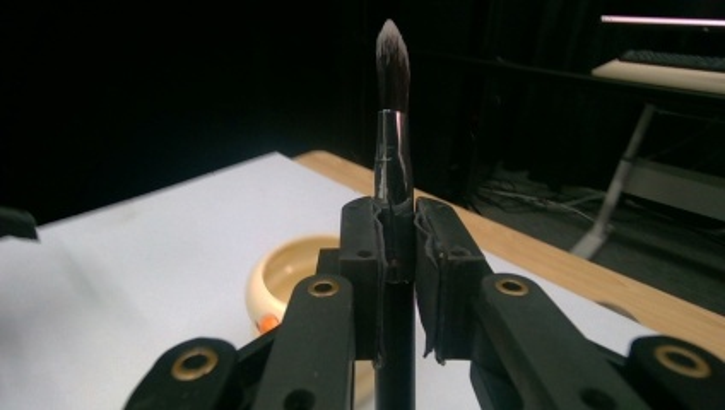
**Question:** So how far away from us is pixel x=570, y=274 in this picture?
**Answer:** 43.8 cm.

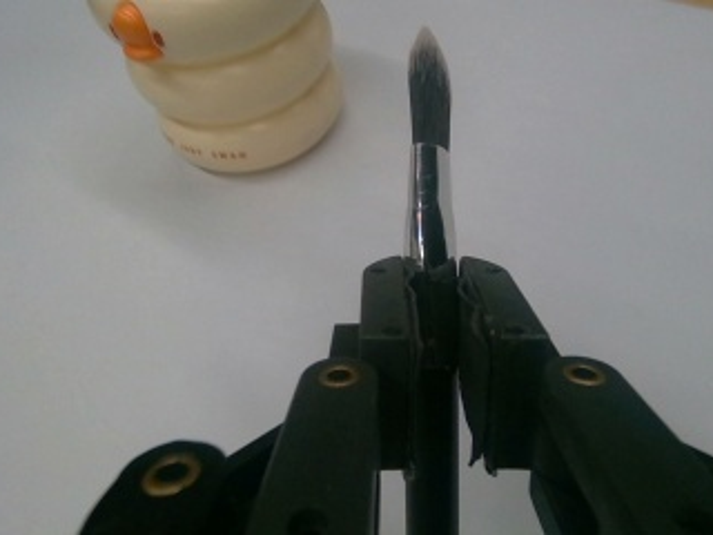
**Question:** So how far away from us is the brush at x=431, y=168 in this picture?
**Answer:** 8.8 cm.

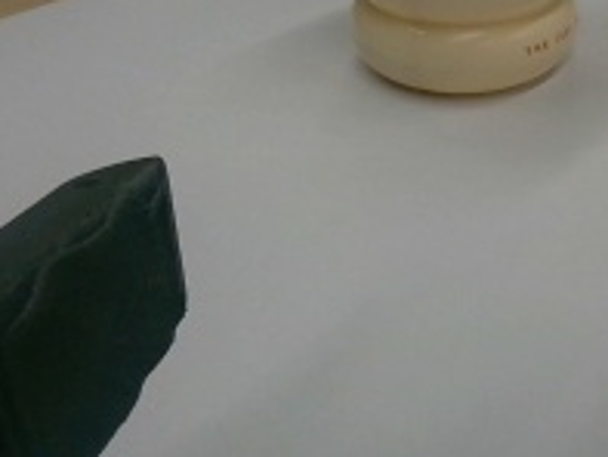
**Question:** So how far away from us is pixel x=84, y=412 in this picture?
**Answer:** 7.8 cm.

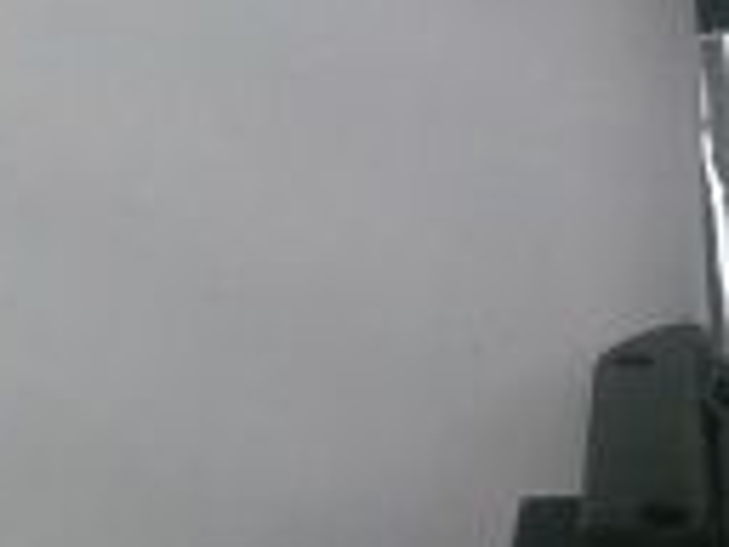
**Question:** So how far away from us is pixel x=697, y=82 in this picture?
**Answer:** 9.1 cm.

